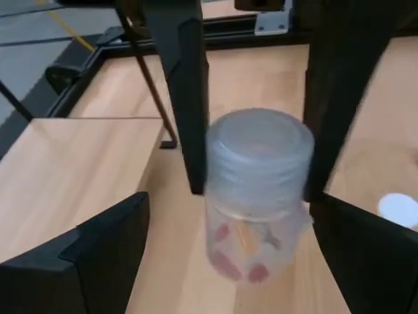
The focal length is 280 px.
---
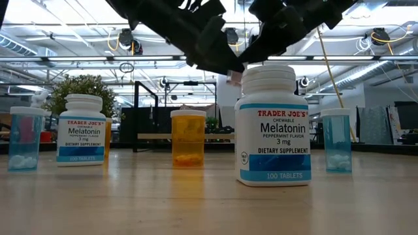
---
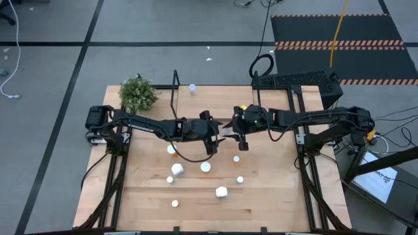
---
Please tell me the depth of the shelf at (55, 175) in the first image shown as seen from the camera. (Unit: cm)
around 30.0 cm
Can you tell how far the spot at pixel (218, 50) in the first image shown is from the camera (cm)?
around 46.8 cm
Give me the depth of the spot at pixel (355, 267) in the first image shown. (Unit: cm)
around 8.2 cm
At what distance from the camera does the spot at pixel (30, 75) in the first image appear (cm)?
around 232.1 cm
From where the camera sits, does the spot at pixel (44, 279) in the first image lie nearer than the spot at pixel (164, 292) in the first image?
yes
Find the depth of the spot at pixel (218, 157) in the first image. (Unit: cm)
around 8.0 cm
